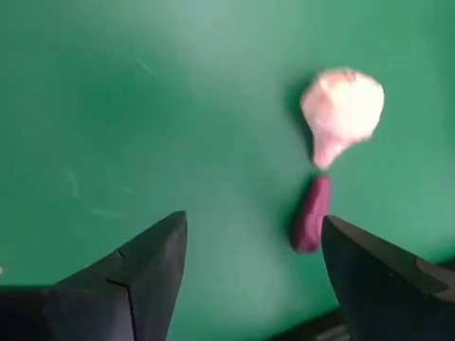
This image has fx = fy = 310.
distance gripper fingertips→the garlic bulb located at (340, 107)? Give it in mm. Reply in plain English.
Looks like 90 millimeters.

